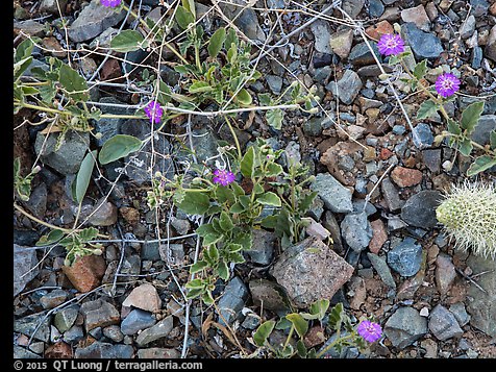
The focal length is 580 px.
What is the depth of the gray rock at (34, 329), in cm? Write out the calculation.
Opposite edges: (14, 327), (49, 327)
True size ≈ 18.1 cm
Apparent size = 49 − 14 = 35 px
Depth = focal length × true size / apparent size = 580 × 18.1 / 35 = 299.9 cm
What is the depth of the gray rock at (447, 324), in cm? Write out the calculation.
Opposite edges: (437, 305), (458, 337)
True size ≈ 19.9 cm
Apparent size = √((458 − 437)² + (337 − 305)²) = 38 px
Depth = focal length × true size / apparent size = 580 × 19.9 / 38 = 303.7 cm
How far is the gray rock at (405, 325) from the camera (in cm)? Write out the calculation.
Opposite edges: (391, 343), (425, 318)
True size ≈ 21.9 cm
Apparent size = √((425 − 391)² + (343 − 318)²) = 42 px
Depth = focal length × true size / apparent size = 580 × 21.9 / 42 = 302.4 cm
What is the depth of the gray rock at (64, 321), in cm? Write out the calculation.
Opposite edges: (64, 307), (64, 333)
True size ≈ 13.0 cm
Apparent size = 333 − 307 = 26 px
Depth = focal length × true size / apparent size = 580 × 13.0 / 26 = 290.0 cm
